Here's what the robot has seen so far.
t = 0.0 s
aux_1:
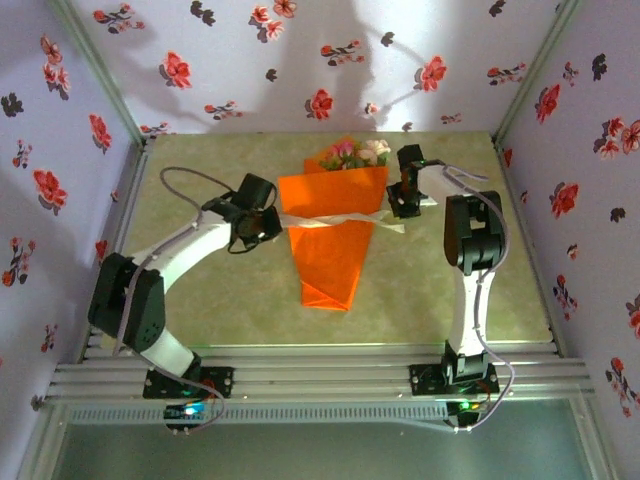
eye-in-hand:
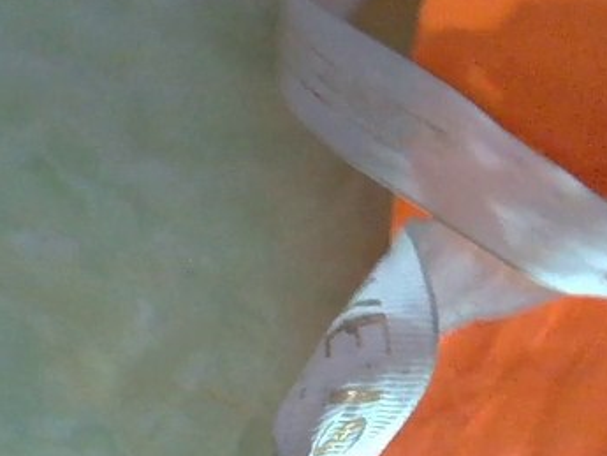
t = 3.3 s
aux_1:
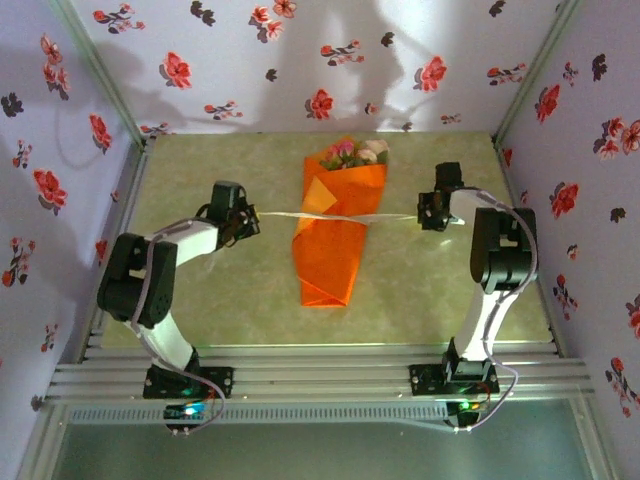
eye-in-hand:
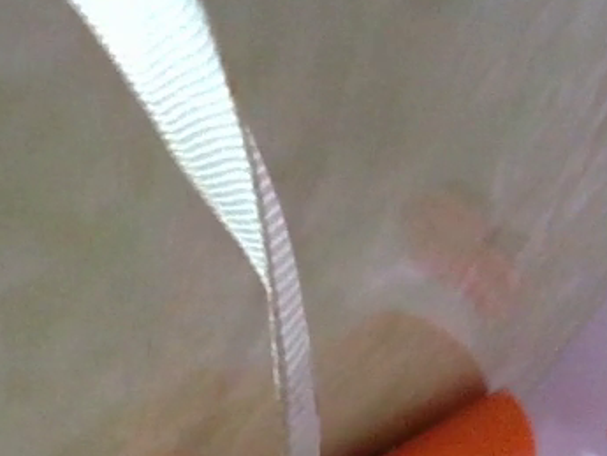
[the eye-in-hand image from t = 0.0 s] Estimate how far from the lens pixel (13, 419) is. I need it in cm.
17.0
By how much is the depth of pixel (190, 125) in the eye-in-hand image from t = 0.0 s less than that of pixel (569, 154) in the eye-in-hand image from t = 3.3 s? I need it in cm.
4.0
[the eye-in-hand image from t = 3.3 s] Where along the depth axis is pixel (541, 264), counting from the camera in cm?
28.8
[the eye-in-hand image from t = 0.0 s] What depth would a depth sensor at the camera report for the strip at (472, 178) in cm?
17.2
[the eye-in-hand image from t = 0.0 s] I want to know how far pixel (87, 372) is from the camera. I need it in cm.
17.7
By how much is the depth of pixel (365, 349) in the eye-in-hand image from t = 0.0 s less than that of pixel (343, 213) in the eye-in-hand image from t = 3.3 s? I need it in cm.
4.0
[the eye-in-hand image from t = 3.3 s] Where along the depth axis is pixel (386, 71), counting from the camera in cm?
13.3
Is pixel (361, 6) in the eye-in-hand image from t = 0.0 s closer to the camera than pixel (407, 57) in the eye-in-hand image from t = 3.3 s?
Nope
